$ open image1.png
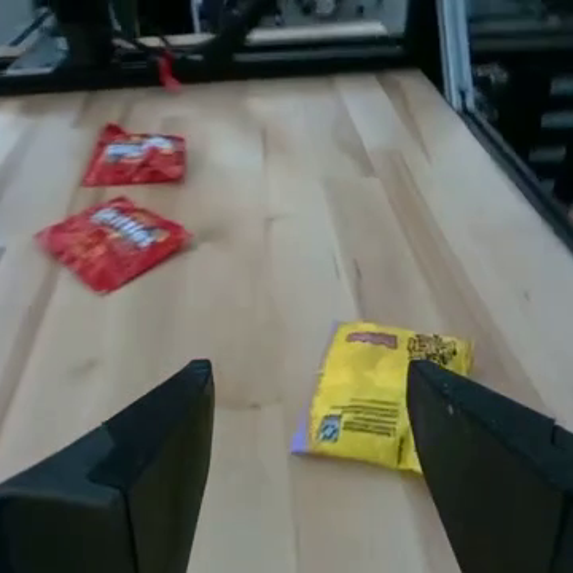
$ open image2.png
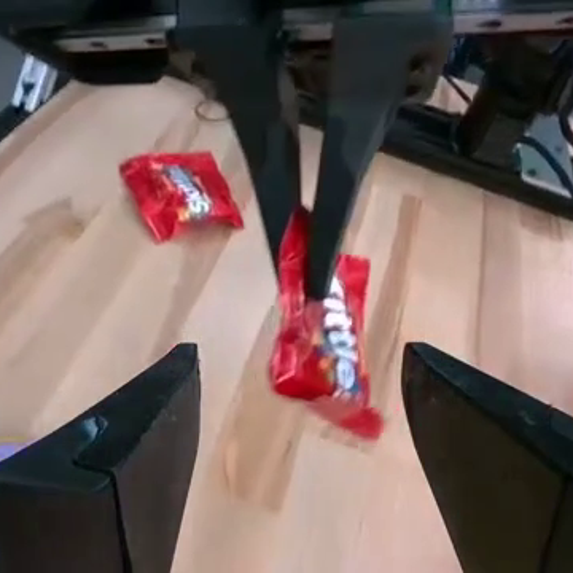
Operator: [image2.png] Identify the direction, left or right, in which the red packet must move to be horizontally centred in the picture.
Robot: right
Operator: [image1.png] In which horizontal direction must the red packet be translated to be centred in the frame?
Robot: right
